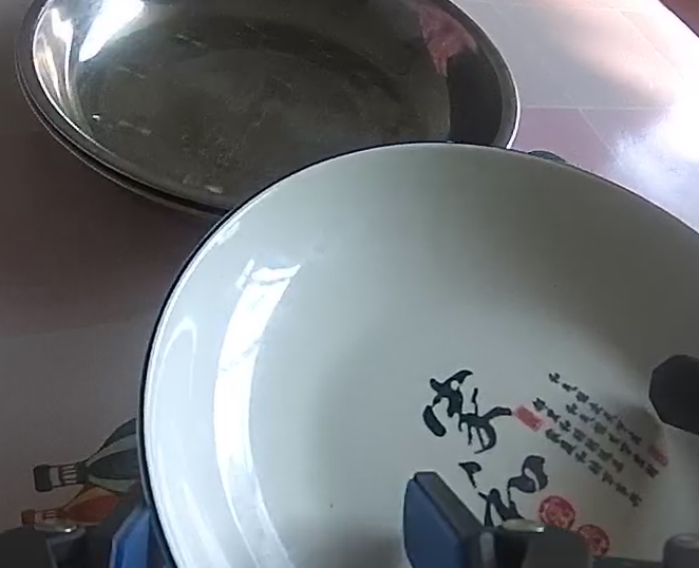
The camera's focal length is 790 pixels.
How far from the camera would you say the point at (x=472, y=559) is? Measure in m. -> 0.104 m
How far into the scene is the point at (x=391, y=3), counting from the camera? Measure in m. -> 0.354 m
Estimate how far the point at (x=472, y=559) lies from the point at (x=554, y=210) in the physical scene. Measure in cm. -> 13.5 cm
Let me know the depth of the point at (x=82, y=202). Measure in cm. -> 27.2 cm
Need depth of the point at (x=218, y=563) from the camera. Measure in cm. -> 13.7 cm
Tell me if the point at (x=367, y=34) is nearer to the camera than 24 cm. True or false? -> false
